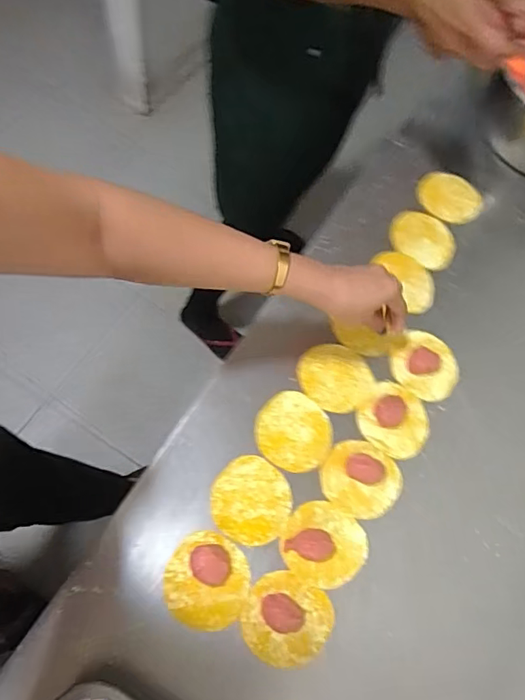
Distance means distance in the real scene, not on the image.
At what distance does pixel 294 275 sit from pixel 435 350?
0.827 ft

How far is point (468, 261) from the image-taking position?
31.74 inches

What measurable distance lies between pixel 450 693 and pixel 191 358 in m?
0.988

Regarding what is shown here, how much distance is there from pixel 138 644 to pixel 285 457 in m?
0.228

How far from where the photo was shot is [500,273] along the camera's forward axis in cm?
79.3

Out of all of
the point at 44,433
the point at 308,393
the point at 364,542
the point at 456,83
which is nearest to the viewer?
the point at 364,542

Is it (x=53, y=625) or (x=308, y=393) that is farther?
(x=308, y=393)

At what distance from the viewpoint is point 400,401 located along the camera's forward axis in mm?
583

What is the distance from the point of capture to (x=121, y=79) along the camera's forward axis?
1.835 m

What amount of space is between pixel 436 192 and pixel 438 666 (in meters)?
0.677

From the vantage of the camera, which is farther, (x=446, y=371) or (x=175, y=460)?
(x=446, y=371)

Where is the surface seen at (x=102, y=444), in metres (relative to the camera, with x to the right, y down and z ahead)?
(-0.423, 0.250, 1.334)

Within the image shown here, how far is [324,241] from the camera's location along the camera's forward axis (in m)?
0.683

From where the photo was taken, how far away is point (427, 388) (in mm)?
601

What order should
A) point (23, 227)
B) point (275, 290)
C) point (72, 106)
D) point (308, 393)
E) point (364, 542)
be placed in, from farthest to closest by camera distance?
1. point (72, 106)
2. point (308, 393)
3. point (364, 542)
4. point (275, 290)
5. point (23, 227)

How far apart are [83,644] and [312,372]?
35.4cm

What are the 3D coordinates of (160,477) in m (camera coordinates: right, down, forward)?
(-0.106, 0.132, 0.524)

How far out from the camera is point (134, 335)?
147.9 cm

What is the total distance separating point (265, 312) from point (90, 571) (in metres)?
0.331

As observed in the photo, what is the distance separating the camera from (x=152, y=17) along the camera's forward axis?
162.4 cm

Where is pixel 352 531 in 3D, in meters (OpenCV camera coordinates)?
(0.095, 0.191, 0.529)

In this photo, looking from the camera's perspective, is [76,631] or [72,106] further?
[72,106]

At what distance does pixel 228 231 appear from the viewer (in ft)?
1.399
